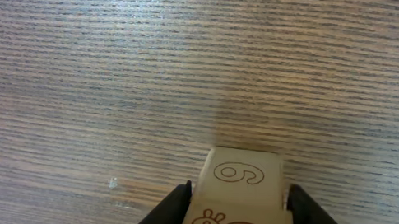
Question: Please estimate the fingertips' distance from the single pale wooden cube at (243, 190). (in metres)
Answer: 0.012 m

